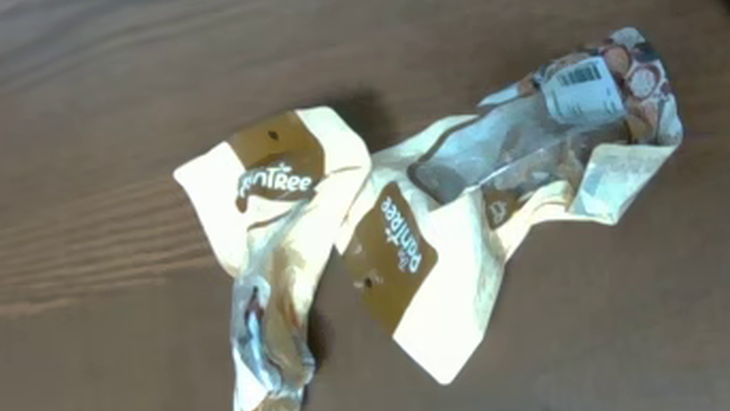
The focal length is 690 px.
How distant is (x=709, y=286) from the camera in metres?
0.358

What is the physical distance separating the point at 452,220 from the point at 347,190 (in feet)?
0.264

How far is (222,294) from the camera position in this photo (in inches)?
18.66

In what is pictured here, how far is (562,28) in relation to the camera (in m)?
0.434

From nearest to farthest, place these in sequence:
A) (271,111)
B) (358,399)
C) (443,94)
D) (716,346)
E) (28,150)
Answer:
(716,346) → (358,399) → (443,94) → (271,111) → (28,150)

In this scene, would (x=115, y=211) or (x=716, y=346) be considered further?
(x=115, y=211)

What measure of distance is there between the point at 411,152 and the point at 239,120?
0.139m

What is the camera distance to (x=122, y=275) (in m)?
0.511

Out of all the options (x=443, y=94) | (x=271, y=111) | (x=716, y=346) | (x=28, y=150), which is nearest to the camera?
(x=716, y=346)

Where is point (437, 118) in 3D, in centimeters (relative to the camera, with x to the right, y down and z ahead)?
(4.7, -5.5, 45.0)

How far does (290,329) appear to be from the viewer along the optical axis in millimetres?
416

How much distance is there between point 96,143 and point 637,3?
405 millimetres

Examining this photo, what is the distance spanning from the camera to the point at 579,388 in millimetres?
369

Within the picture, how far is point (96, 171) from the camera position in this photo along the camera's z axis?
54.9 centimetres

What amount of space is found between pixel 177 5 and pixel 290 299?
0.897 ft

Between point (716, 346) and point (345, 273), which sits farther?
point (345, 273)

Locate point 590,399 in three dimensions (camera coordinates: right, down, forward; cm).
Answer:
(12.4, 10.6, 36.5)

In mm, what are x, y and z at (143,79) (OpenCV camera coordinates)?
(-170, -96, 556)

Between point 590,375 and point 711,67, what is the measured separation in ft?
0.625

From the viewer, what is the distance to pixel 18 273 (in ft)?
1.808

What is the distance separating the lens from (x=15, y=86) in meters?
0.611

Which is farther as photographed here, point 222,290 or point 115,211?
point 115,211
